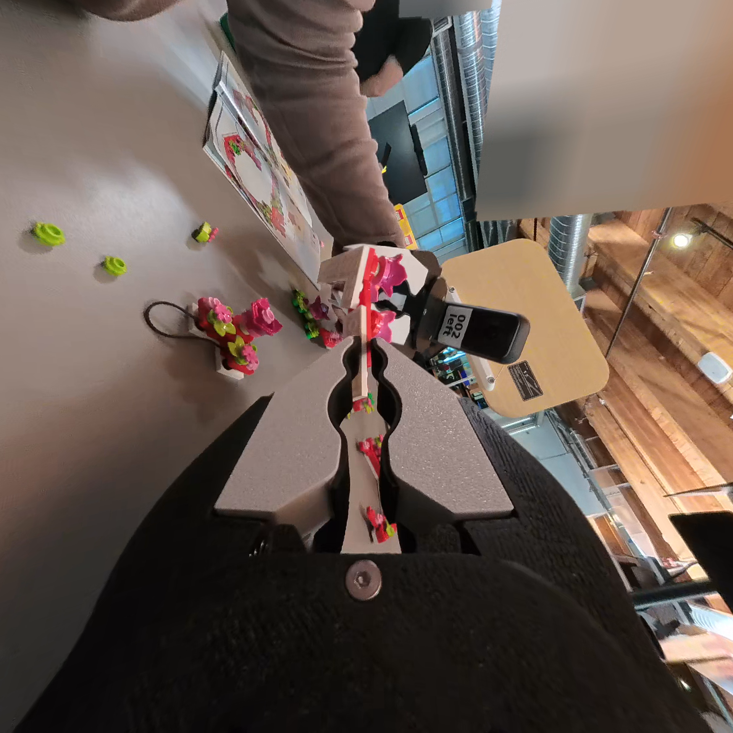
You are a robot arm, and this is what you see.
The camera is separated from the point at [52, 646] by 7.1 centimetres.
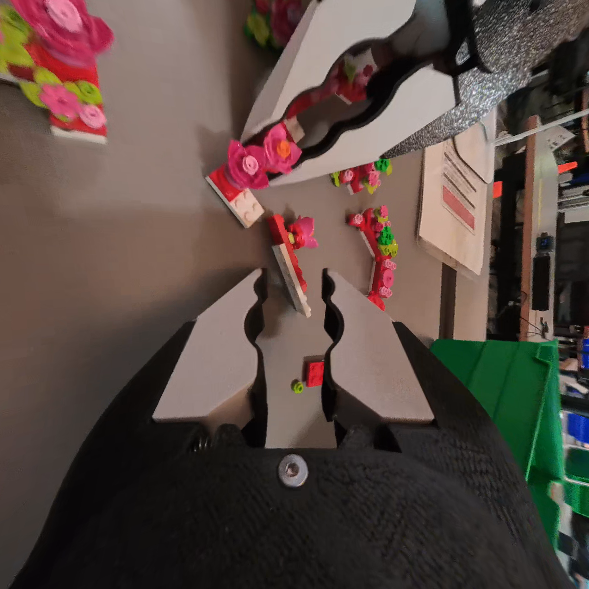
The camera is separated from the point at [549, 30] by 10.6 centimetres.
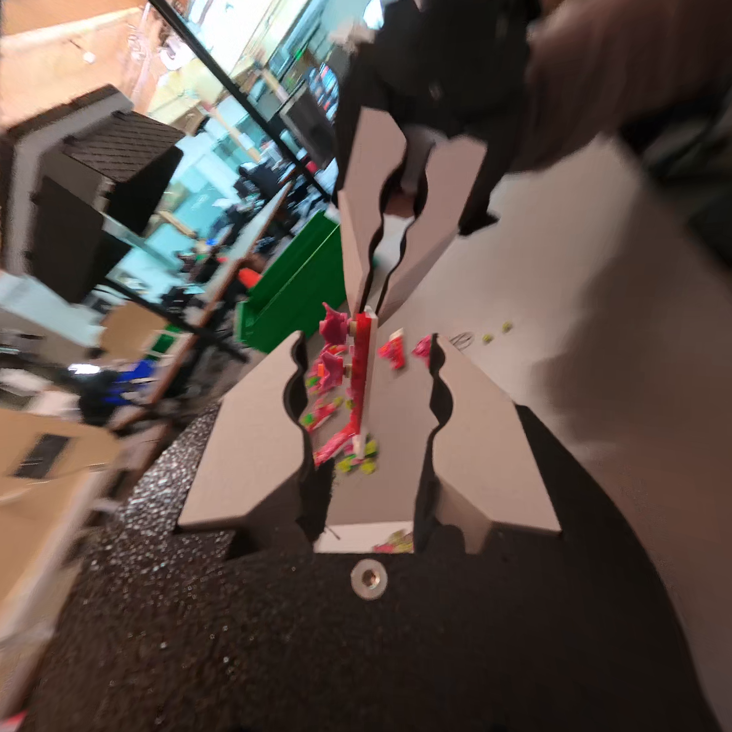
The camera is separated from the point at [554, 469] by 7.2 centimetres.
